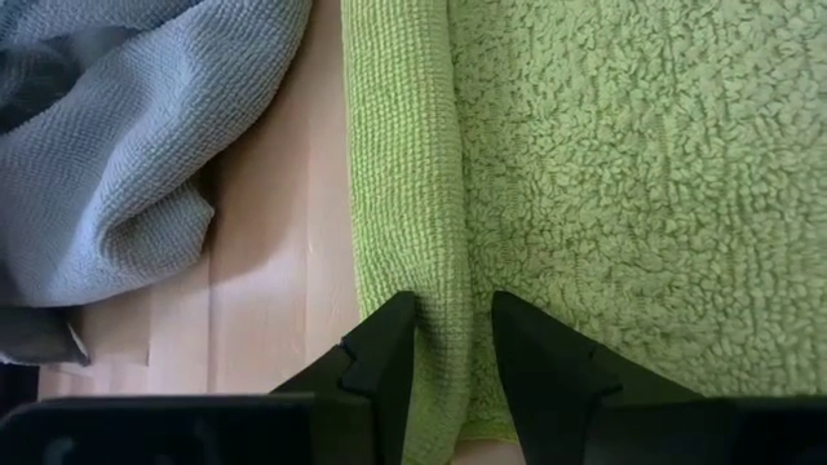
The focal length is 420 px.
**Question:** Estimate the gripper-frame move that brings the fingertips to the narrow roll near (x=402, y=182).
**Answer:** left 1.4cm, then up 3.3cm, then forward 0.4cm

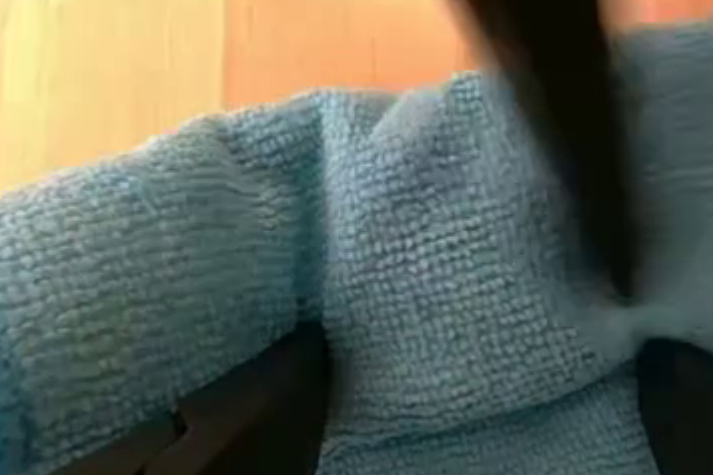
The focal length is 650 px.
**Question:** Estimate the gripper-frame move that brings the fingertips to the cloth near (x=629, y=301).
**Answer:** right 2.3cm, then up 1.1cm, then back 0.1cm

